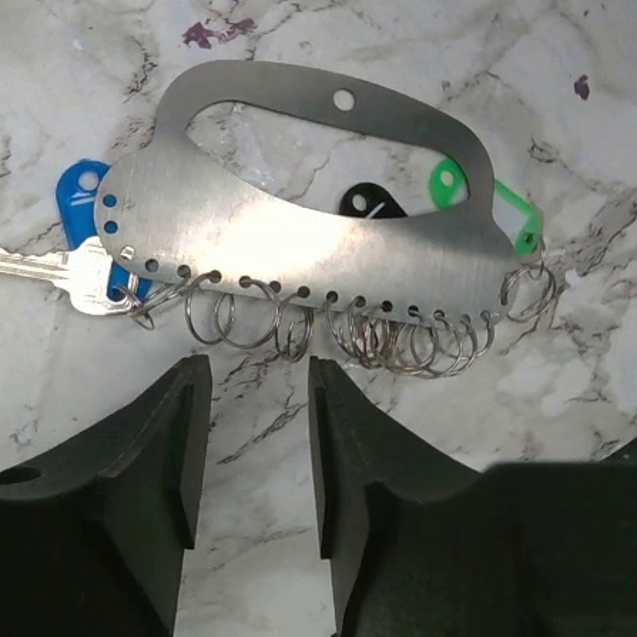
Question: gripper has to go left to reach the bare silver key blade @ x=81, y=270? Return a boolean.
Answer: true

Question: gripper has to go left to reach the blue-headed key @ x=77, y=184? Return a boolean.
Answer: true

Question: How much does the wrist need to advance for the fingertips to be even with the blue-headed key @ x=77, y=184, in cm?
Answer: about 6.1 cm

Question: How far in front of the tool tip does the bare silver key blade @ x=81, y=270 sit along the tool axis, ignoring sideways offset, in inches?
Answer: about 1.6 in

